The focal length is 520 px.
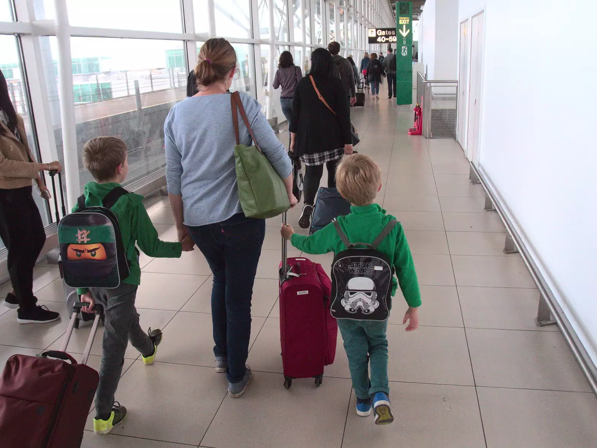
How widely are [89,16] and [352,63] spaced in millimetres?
8917

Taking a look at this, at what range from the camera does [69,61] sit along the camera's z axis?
4265 mm

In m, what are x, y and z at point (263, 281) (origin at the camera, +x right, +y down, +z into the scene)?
(-0.25, 0.41, 3.71)

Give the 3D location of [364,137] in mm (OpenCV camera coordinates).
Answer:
(1237, -1632, 9790)

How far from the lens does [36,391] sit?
1.74 meters

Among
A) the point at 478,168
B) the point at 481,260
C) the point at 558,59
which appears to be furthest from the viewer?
the point at 478,168

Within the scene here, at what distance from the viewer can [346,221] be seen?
2031 mm

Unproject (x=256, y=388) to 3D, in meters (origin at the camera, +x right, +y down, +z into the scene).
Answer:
(-0.20, 0.79, 2.50)

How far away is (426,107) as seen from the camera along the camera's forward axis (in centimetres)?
931

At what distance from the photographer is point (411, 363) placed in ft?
8.66

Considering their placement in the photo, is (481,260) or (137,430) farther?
(481,260)

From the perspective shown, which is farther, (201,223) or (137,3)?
(137,3)

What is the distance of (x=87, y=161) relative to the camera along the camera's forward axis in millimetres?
2109

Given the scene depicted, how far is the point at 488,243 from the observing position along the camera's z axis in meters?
4.27

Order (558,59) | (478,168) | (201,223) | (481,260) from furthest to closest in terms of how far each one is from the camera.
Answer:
(478,168) > (481,260) > (558,59) > (201,223)

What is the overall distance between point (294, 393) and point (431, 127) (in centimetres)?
777

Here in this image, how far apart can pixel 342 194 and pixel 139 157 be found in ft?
17.1

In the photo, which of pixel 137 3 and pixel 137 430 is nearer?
pixel 137 430

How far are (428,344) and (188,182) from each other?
1560mm

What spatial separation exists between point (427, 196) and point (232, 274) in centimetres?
386

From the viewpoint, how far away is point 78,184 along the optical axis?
4554mm

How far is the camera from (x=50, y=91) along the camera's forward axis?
14.7 feet

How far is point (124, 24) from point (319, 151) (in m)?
3.19
